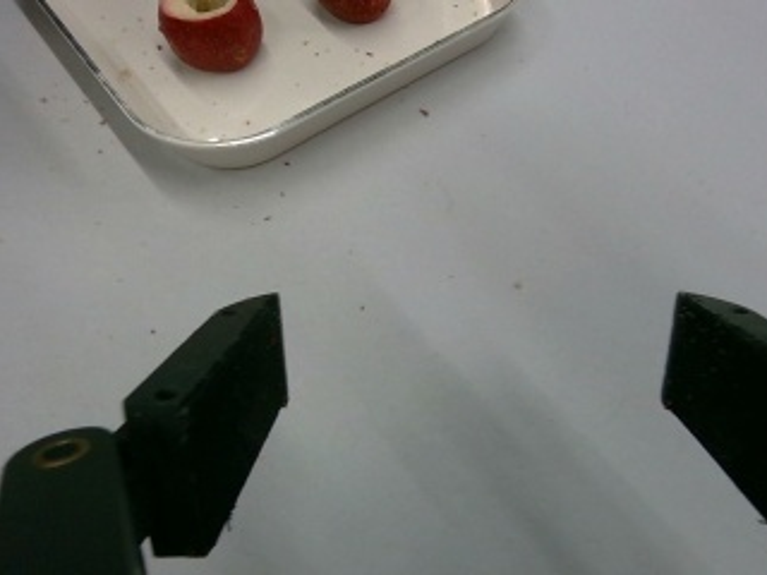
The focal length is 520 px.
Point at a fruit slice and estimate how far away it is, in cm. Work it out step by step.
Position in the image: (212, 29)
Endpoints: (164, 35), (260, 35)
Span in pixels = 260 − 164 = 96 px
Real span ≈ 2.9 cm
Depth = focal length × real span ÷ span in pixels = 520 × 2.9 ÷ 96 = 15.7 cm
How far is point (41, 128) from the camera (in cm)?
16.3
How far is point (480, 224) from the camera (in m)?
0.163
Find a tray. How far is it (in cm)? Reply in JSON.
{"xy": [228, 118], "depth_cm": 16.8}
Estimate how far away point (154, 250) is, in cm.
14.9
